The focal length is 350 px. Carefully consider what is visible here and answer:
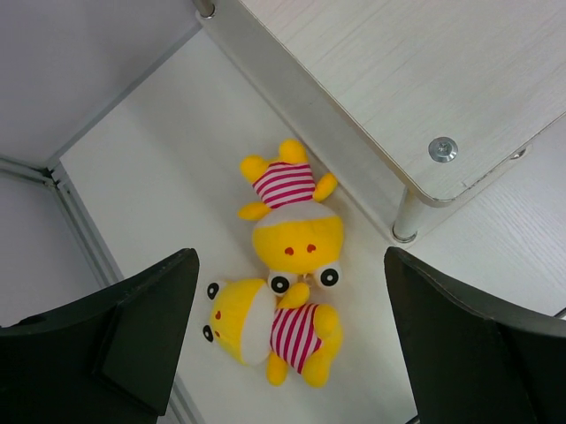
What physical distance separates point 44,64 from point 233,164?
33.6 centimetres

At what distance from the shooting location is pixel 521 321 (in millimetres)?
71

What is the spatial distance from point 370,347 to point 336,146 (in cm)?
27.5

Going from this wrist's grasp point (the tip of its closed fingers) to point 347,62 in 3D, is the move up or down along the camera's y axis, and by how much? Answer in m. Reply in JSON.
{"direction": "up", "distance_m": 0.094}

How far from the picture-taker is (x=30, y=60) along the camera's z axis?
52.5 centimetres

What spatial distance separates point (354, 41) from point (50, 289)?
0.587 meters

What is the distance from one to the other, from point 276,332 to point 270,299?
0.042 m

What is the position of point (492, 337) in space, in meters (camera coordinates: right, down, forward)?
(0.041, 0.025, 0.069)

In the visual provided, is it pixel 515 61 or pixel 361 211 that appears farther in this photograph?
pixel 361 211

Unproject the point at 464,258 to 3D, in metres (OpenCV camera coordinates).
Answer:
(0.234, 0.061, 0.454)

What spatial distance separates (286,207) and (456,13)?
321mm

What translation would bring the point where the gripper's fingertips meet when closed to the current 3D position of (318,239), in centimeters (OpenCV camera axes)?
(3.8, 1.5, 28.5)

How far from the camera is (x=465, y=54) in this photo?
0.156 m

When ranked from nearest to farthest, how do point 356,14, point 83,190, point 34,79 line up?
point 356,14, point 34,79, point 83,190

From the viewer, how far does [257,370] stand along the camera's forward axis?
497 millimetres

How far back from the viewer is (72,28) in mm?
526

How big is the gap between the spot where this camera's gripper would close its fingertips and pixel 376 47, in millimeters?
110

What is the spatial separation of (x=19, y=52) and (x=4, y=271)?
0.325 meters

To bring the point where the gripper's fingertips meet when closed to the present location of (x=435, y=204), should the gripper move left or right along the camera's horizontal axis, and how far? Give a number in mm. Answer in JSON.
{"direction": "right", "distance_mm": 66}

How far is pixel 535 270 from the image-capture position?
0.430 metres

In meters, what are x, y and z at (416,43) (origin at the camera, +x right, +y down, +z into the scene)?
(0.062, -0.080, 0.163)

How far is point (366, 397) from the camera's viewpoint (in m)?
0.454

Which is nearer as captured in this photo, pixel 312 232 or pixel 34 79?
pixel 312 232

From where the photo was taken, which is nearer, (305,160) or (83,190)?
(305,160)

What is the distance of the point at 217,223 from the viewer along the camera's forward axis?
55.6 centimetres

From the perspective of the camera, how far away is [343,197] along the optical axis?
20.09 inches

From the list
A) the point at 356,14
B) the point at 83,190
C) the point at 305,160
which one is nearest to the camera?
the point at 356,14
